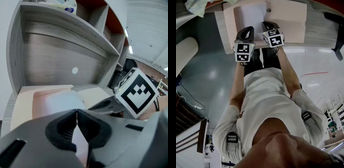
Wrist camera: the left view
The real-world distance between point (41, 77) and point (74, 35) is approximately 11.6 inches.
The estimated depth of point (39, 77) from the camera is 9.4 inches.
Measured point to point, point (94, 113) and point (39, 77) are 12.4 inches apart.
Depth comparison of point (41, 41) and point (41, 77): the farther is point (41, 77).
